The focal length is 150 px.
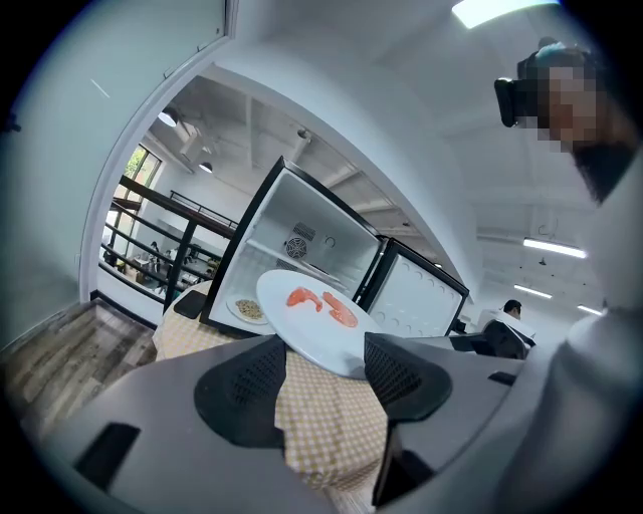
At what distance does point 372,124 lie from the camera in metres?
1.273

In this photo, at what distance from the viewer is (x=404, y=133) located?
4.793ft

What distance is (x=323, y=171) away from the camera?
12.989ft

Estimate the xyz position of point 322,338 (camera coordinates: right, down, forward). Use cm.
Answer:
(-0.1, 5.7, 9.9)

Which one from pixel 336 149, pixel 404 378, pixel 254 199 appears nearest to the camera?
pixel 404 378

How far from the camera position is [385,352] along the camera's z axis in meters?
0.070

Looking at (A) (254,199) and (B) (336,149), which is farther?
(B) (336,149)

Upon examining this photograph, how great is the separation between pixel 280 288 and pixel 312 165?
14.932 feet

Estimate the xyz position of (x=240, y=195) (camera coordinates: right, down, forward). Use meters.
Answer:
(-2.896, -2.214, 4.714)

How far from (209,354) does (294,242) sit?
0.536 metres

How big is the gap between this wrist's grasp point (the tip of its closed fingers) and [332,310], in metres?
0.023

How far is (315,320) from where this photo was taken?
0.111 m

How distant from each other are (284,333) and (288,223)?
1.694ft

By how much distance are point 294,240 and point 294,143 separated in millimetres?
3790

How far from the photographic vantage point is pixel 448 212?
207.5 centimetres

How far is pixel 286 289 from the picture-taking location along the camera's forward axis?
12.3cm

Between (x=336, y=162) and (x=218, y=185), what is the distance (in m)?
3.995

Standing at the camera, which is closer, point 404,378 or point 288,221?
point 404,378

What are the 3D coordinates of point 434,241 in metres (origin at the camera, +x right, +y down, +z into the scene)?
(1.793, -0.274, 2.133)

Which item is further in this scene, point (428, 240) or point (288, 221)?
point (428, 240)

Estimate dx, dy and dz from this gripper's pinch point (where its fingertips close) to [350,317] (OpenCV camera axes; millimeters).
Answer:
(17, 3, 27)

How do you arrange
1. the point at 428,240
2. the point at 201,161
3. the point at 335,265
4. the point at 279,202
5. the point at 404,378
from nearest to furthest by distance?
the point at 404,378 → the point at 279,202 → the point at 335,265 → the point at 428,240 → the point at 201,161

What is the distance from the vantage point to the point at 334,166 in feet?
11.741

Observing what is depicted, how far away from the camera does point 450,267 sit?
103.92 inches

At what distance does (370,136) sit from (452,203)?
1.981 m

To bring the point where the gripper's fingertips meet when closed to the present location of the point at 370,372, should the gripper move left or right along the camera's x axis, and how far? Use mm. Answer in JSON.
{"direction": "right", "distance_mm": 22}

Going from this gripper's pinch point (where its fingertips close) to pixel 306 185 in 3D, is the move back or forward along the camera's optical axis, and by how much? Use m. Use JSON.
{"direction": "forward", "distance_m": 0.247}
